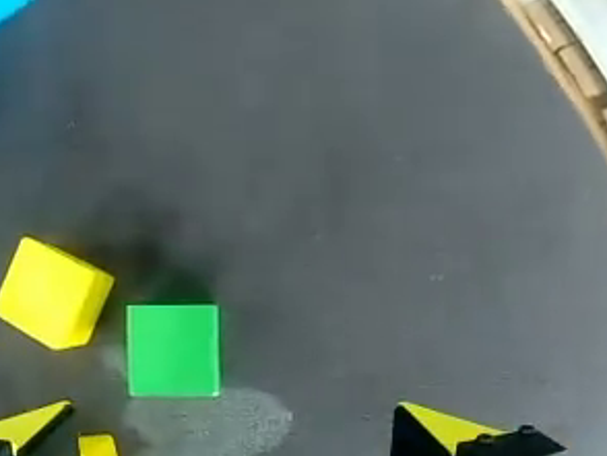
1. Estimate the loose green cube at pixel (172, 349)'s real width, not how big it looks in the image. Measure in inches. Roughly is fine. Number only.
1
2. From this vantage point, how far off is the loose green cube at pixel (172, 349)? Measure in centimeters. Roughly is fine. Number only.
13
